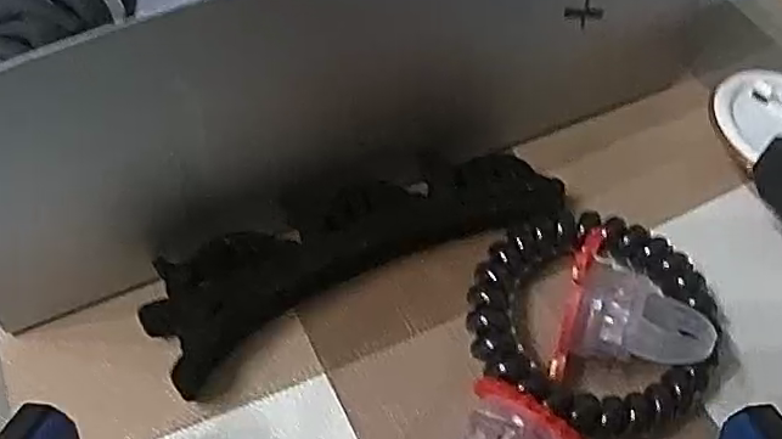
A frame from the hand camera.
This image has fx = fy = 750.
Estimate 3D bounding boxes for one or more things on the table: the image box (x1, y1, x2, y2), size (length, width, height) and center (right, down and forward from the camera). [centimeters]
1. clear plastic pacifier: [556, 261, 719, 366], [2.9, 1.6, 2.0], [4.7, 2.3, 13.7] cm

